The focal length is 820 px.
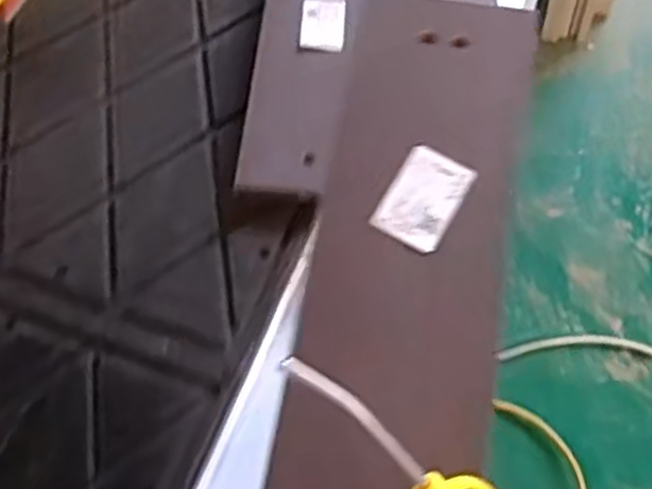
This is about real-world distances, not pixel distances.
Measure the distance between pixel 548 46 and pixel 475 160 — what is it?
1297 millimetres

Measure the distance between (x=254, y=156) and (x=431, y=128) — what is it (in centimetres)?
22.4

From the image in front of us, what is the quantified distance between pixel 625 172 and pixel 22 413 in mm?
1300

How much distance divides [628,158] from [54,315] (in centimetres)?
127.9

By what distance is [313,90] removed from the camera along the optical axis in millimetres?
730

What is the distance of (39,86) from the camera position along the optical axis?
76.1cm

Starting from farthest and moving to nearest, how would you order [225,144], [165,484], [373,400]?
1. [225,144]
2. [165,484]
3. [373,400]

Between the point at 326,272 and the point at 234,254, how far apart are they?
21.2 centimetres

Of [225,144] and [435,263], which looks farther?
[225,144]

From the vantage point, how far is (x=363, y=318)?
487 mm

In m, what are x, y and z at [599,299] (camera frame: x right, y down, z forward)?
(0.510, 0.100, 1.516)

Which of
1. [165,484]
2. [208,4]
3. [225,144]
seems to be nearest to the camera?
[165,484]

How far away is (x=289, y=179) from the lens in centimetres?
69.0

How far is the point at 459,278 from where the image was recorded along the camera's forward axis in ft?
1.60

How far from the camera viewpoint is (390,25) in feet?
1.78

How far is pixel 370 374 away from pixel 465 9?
254 millimetres

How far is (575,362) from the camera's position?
1.48 m

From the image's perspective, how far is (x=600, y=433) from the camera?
1.44 m

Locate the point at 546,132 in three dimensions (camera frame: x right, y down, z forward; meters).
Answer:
(0.447, -0.229, 1.620)

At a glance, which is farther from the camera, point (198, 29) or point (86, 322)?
point (198, 29)

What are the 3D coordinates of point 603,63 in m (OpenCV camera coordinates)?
(0.606, -0.395, 1.718)

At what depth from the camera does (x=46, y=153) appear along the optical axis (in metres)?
0.73
